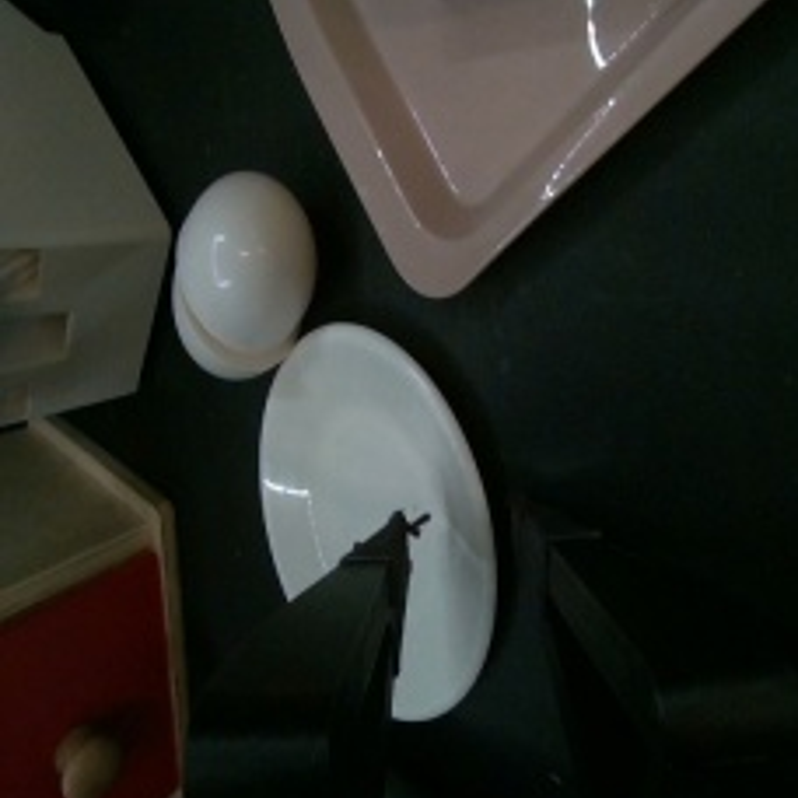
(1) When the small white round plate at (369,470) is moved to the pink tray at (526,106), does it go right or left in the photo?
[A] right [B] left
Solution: [A] right
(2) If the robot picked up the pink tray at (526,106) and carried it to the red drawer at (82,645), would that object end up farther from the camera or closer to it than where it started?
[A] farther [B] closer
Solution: [A] farther
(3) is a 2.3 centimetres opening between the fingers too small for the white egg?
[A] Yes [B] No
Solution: [A] Yes
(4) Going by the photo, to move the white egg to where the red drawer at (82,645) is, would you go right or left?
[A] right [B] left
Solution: [B] left
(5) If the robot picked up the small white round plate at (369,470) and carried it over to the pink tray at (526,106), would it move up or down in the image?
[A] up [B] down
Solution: [A] up
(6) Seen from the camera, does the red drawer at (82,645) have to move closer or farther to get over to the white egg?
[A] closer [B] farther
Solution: [A] closer
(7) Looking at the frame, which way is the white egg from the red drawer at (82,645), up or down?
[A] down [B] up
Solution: [B] up
